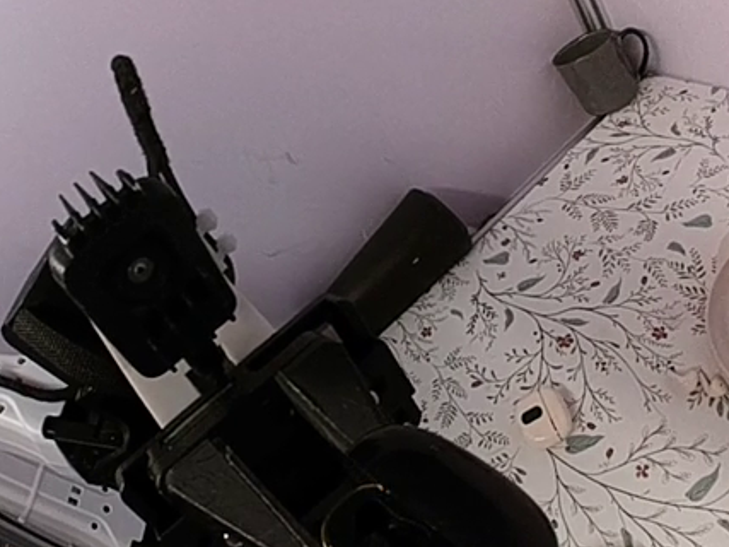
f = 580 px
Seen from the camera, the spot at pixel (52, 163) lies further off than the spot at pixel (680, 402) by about 107 mm.
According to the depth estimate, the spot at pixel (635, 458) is 402 mm from the camera.
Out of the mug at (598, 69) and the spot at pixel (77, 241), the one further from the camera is the mug at (598, 69).
